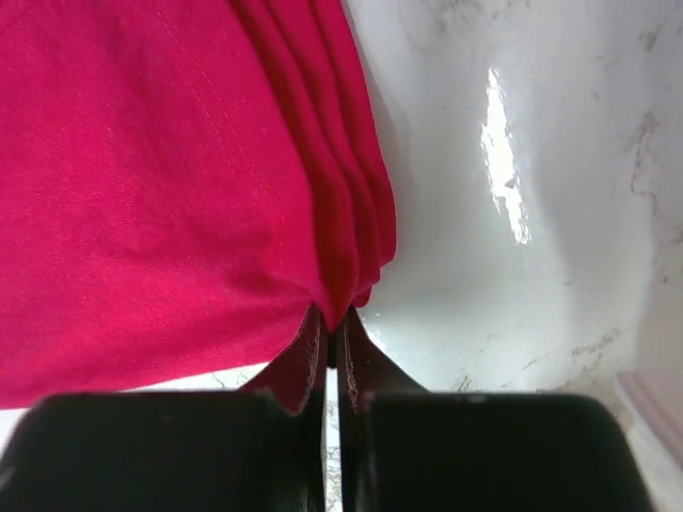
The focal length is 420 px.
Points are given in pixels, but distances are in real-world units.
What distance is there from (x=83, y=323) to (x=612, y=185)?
193 mm

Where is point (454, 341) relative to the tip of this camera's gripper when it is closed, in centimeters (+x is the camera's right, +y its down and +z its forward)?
(4.3, 1.0, 0.1)

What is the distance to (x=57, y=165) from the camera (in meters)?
0.131

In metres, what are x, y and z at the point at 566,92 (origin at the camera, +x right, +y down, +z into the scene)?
(0.055, -0.040, 0.101)

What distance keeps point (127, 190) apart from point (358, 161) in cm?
7.4

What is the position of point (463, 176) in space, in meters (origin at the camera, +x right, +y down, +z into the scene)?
(0.035, -0.023, 0.117)

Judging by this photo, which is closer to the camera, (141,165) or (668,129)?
(668,129)

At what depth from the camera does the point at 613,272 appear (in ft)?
0.408

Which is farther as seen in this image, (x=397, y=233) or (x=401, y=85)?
(x=397, y=233)

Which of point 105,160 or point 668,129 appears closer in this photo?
point 668,129

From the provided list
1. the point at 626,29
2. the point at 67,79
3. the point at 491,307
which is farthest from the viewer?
the point at 491,307

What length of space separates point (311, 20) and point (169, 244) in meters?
0.083

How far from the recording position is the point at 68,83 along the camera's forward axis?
116 millimetres

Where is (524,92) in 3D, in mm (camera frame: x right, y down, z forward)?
(46, -41, 102)

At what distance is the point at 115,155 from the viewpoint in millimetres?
126

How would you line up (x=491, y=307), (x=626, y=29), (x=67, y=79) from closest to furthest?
(x=626, y=29) < (x=67, y=79) < (x=491, y=307)

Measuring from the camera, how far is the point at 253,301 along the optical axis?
0.476 feet

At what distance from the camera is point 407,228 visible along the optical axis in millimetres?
129

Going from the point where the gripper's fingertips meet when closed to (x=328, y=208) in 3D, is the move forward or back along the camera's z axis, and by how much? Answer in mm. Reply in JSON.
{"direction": "back", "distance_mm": 27}

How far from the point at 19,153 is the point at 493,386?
0.599 feet

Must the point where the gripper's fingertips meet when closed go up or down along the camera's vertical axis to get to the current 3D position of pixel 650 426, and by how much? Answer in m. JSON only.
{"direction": "down", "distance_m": 0.042}

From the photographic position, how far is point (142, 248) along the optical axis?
14.1 cm

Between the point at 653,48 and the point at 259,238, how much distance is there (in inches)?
4.42

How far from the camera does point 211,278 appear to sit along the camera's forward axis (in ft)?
0.466

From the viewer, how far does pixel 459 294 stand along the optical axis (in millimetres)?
139

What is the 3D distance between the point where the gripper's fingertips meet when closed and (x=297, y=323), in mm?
14

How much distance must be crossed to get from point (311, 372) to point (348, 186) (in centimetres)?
5.6
